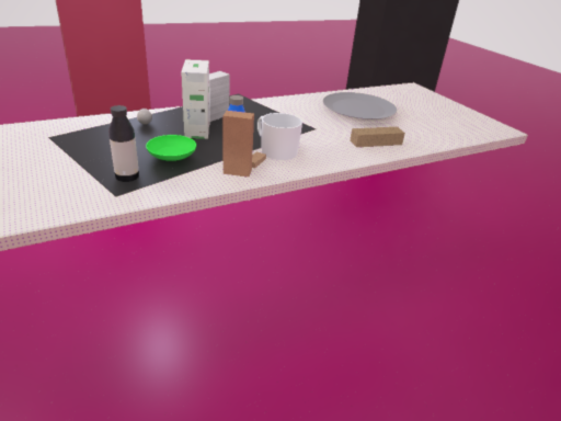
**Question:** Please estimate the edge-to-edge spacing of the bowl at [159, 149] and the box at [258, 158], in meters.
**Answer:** 0.118

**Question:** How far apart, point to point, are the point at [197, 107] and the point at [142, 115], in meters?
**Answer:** 0.168

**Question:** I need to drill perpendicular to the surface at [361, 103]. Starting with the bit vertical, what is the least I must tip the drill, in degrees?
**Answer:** 2

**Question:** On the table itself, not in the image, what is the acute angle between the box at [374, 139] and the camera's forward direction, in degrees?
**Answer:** 72

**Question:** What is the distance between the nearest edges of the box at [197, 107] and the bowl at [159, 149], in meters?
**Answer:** 0.046

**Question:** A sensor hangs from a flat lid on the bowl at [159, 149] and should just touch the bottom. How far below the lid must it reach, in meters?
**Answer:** 0.021

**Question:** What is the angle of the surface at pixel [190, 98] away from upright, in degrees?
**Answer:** 0

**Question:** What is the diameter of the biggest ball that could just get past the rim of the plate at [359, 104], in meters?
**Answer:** 0.227

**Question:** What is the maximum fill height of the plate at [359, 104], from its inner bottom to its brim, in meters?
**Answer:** 0.012

